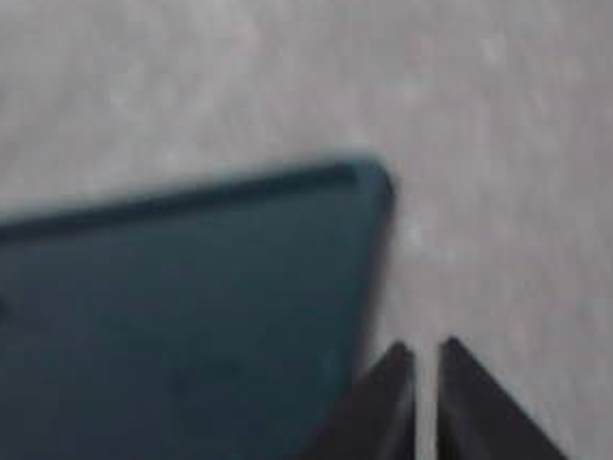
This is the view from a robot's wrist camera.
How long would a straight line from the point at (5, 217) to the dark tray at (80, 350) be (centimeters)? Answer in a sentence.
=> It comes to 12.8 centimeters.
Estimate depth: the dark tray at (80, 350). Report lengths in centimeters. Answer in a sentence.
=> I'd estimate 38.2 centimeters.
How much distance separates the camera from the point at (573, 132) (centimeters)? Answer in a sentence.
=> The point at (573, 132) sits about 38.6 centimeters away.
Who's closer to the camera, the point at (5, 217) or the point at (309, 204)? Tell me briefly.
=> The point at (309, 204), by the look of it.
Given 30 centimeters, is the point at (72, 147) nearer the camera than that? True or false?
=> false
